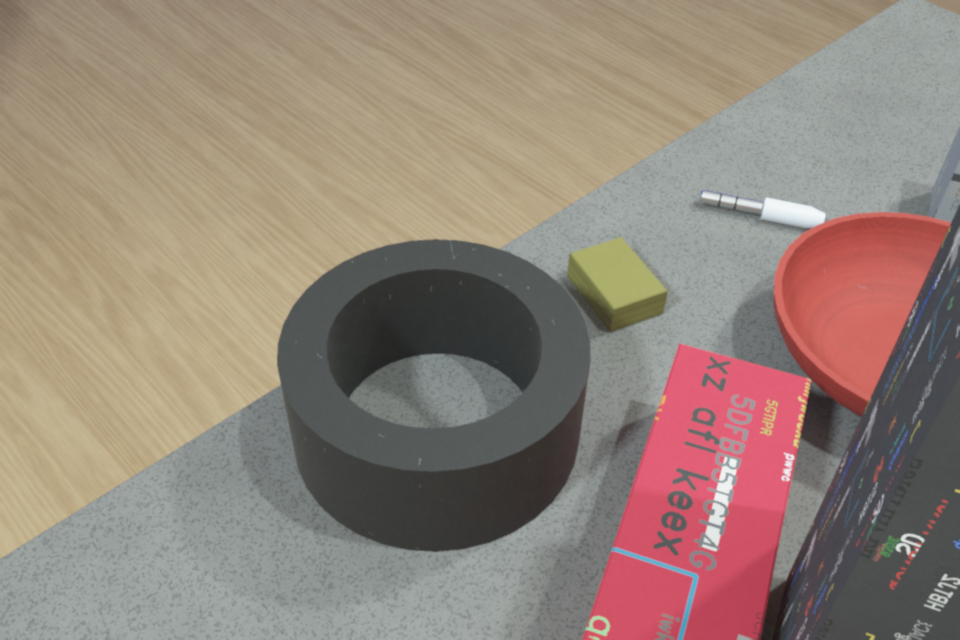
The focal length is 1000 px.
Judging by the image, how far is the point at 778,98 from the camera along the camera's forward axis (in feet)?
1.80

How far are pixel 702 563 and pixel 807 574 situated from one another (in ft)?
0.10

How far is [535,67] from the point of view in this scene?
2218 mm

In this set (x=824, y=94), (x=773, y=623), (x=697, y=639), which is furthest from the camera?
(x=824, y=94)

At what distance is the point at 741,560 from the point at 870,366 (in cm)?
14.0

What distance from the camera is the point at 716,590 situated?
11.73 inches

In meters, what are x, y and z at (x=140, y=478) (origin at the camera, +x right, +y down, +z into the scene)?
(-0.125, 0.058, 0.369)

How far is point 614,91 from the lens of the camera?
7.074 ft

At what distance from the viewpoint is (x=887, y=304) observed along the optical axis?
1.419ft

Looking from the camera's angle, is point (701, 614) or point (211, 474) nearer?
point (701, 614)

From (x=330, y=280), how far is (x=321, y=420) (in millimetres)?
66

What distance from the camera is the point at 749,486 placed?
1.063 feet

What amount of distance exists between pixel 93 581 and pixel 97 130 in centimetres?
187.1

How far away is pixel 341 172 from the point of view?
6.389 ft

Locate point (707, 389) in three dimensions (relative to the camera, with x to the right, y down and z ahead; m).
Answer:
(0.080, 0.024, 0.352)

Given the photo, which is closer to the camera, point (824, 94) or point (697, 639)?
point (697, 639)

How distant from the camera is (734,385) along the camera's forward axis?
354mm
